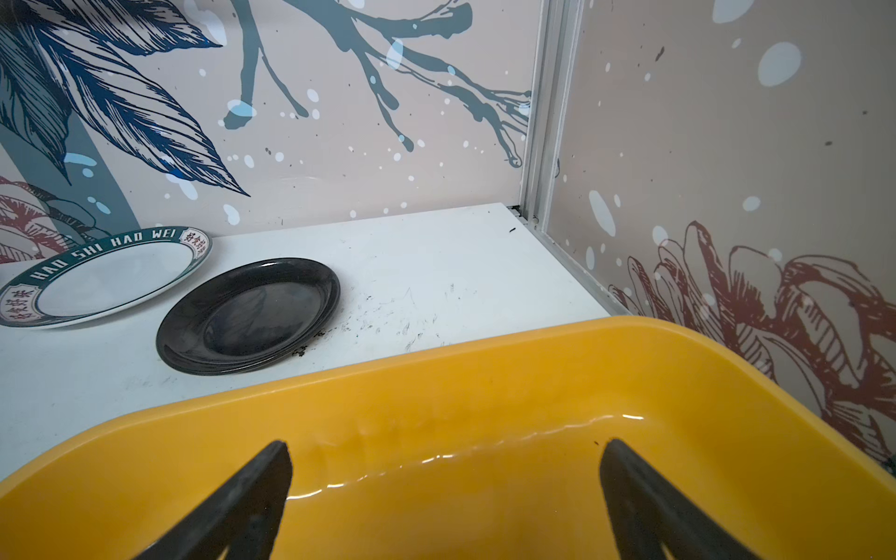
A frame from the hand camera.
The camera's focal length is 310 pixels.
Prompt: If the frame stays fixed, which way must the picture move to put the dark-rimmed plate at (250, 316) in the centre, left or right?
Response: Right

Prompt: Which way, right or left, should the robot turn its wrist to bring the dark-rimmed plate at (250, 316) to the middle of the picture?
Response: Left

